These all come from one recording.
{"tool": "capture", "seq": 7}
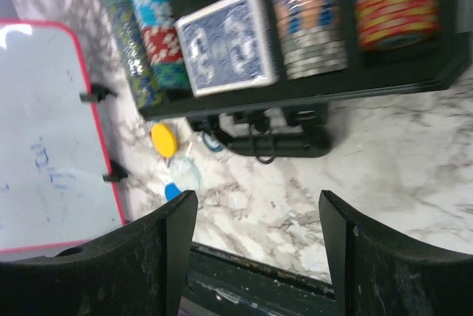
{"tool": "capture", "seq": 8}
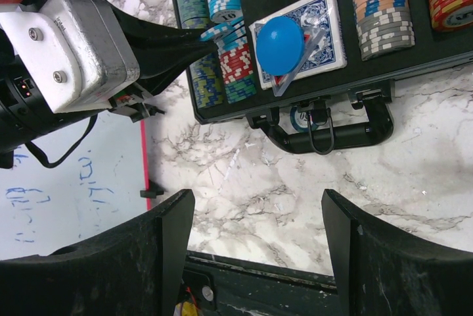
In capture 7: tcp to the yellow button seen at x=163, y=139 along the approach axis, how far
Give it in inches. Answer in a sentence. Projected onto the approach axis, the distance from the fingertips to the yellow button seen at x=163, y=139 comes to 7.7 in.
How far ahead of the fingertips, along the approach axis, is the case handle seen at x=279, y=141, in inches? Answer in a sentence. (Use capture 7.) The fingertips would draw even with the case handle seen at x=279, y=141 after a forward move of 4.1 in.
